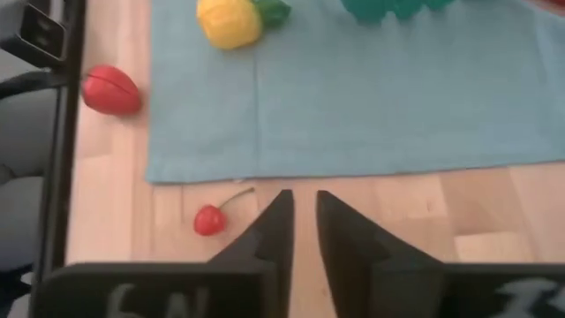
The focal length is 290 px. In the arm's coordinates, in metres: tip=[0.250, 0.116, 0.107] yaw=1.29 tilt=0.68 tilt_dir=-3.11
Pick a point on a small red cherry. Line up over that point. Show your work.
Small red cherry: at (210, 217)
Where the gripper would land: (332, 223)
Offset right in the image ≈ -0.092 m
Offset up in the image ≈ 0.004 m
Image right, in the arm's axes = (cos(yaw), sin(yaw)) = (cos(1.29), sin(1.29)) = (0.277, 0.961)
Image up, in the arm's axes = (-sin(yaw), cos(yaw)) = (-0.961, 0.277)
Move = offset right × image right + offset up × image up = -0.092 × (0.277, 0.961) + 0.004 × (-0.961, 0.277) = (-0.029, -0.087) m
Target = tip + move = (0.250, 0.116) + (-0.029, -0.087) = (0.221, 0.029) m
Length of the move = √((-0.029)² + (-0.087)²) = 0.092 m
Lined up before the move (within 0.02 m)? 0.092 ≥ 0.02, so no
